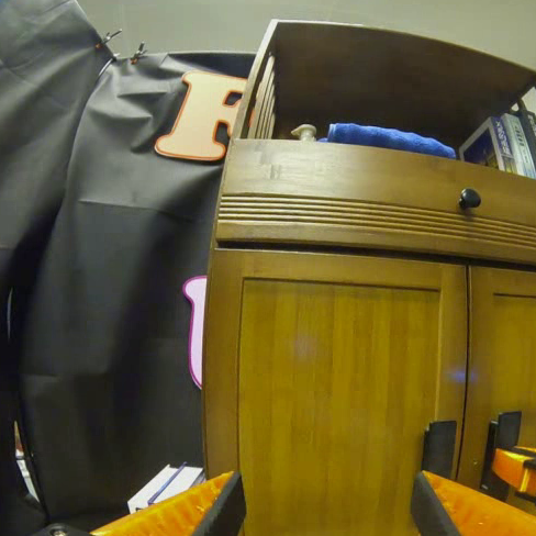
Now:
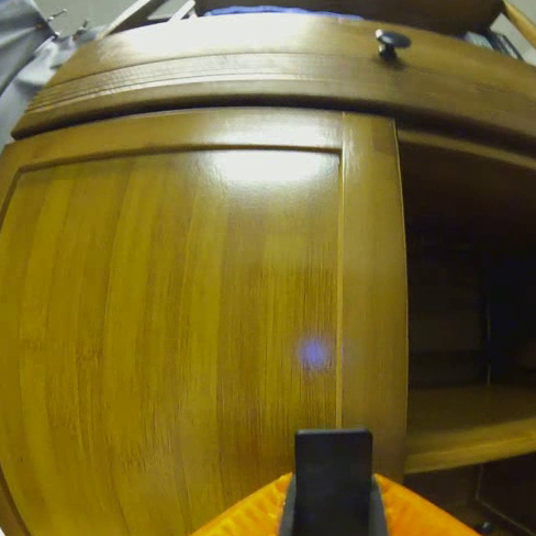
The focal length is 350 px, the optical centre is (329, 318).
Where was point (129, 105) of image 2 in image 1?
[315, 242]
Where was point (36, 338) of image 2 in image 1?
[284, 387]
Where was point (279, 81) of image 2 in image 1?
[408, 238]
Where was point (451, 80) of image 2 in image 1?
[498, 227]
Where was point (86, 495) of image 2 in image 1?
[306, 466]
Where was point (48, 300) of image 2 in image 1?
[292, 367]
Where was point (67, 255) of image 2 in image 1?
[303, 343]
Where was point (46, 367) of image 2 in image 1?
[292, 402]
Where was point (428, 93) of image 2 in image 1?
[485, 243]
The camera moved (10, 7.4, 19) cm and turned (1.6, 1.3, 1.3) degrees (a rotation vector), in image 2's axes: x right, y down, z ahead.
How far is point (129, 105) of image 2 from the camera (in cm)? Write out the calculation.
Same point in image 1: (315, 242)
Lens distortion: too large to triangulate
Depth by eye ≈ 15.0 cm
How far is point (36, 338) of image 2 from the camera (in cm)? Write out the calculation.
Same point in image 1: (284, 387)
Lens distortion: too large to triangulate
Depth by eye ≈ 13.2 cm
